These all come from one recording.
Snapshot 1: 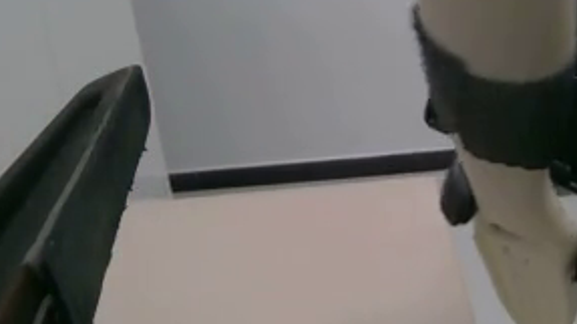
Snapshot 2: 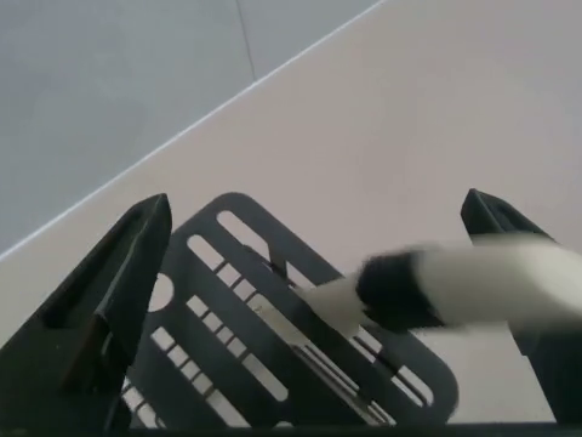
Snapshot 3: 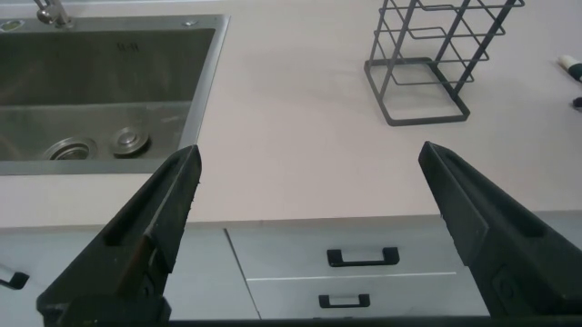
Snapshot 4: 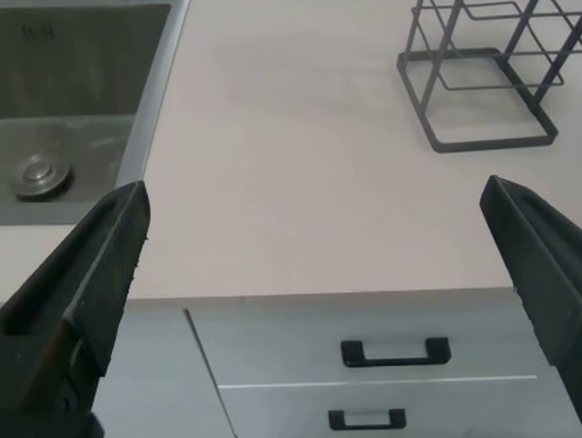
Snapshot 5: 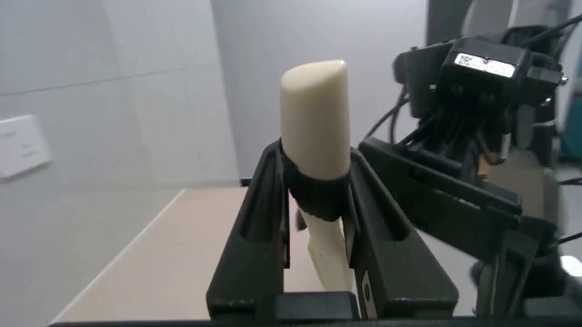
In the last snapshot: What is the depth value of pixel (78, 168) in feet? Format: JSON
{"answer_ft": 2.0}
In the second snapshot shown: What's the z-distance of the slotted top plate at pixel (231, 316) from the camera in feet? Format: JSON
{"answer_ft": 0.5}
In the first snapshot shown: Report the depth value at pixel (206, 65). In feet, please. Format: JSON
{"answer_ft": 5.7}
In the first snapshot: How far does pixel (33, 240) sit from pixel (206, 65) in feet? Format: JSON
{"answer_ft": 5.5}
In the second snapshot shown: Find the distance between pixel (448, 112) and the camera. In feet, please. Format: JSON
{"answer_ft": 1.9}
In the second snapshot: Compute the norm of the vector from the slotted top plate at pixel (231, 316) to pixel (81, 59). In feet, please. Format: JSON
{"answer_ft": 1.3}
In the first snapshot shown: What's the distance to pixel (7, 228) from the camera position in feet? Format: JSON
{"answer_ft": 0.3}
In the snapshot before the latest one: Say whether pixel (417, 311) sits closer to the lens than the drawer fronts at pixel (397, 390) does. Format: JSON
{"answer": true}
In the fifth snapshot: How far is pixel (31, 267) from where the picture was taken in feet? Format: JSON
{"answer_ft": 1.7}
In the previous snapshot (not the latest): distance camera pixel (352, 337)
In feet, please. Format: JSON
{"answer_ft": 1.4}
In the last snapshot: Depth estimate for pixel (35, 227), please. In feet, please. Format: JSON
{"answer_ft": 1.7}
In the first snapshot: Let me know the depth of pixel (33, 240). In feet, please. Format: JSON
{"answer_ft": 0.3}
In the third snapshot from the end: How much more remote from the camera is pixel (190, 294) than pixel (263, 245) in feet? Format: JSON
{"answer_ft": 0.6}
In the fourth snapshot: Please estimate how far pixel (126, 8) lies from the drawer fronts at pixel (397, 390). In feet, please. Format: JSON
{"answer_ft": 2.0}
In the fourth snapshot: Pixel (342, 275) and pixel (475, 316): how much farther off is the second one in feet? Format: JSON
{"answer_ft": 0.2}
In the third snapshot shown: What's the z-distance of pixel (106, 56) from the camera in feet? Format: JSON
{"answer_ft": 2.2}
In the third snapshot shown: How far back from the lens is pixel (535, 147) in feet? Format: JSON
{"answer_ft": 1.3}
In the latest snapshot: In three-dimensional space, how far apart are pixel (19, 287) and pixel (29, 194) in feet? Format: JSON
{"answer_ft": 0.5}
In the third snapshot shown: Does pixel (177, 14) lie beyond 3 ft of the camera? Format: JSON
{"answer": false}
